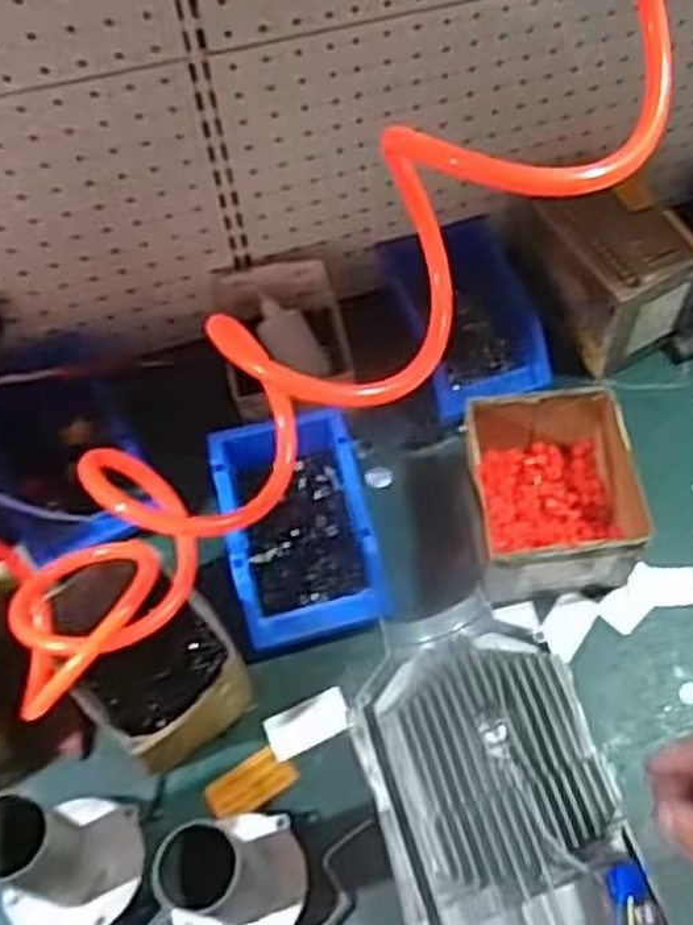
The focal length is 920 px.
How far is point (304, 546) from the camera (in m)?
0.746
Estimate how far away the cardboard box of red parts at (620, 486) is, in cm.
79.9
